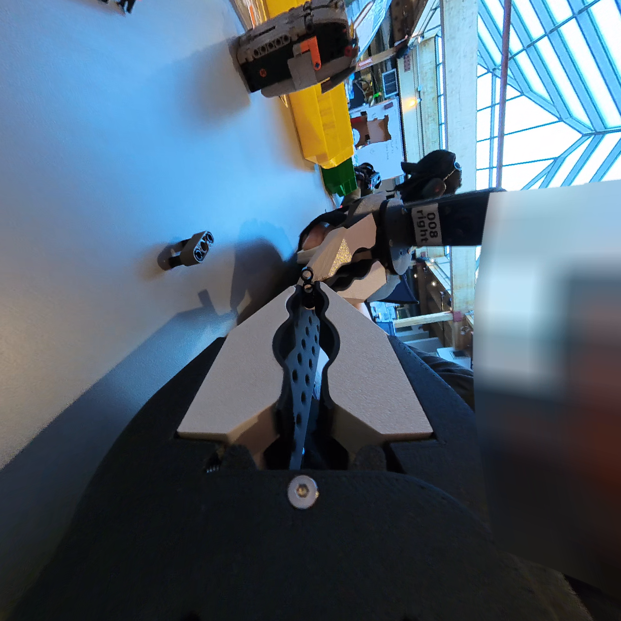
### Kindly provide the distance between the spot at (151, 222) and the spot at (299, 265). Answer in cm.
Best guess: 22.3 centimeters.

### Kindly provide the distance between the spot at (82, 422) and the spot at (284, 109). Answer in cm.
Best guess: 51.8 centimeters.

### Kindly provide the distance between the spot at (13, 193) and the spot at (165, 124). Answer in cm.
Best guess: 9.6 centimeters.

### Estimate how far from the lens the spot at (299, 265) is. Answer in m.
Around 0.334 meters.

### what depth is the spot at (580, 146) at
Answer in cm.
About 493.8 centimeters.

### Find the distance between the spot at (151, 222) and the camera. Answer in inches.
4.7 inches from the camera.

